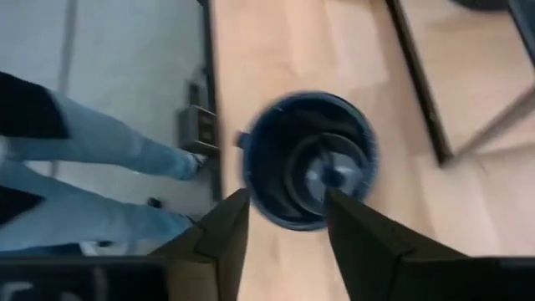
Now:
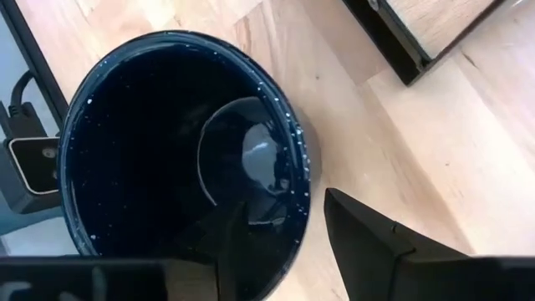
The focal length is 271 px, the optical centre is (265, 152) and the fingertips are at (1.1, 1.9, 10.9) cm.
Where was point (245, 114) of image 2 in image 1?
[333, 144]
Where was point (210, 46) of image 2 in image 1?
[346, 106]
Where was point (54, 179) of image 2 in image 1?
[207, 137]
